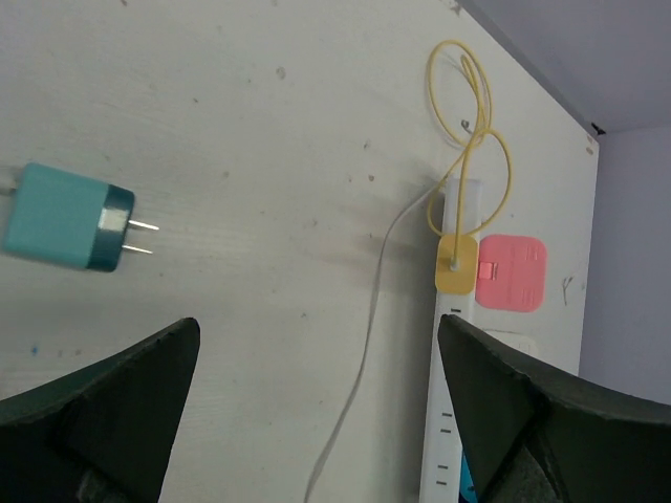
the yellow plug at (453, 280) lateral displacement (centimetres): 9.4 right
the yellow plug at (453, 280) range from camera (centimetres): 31.4
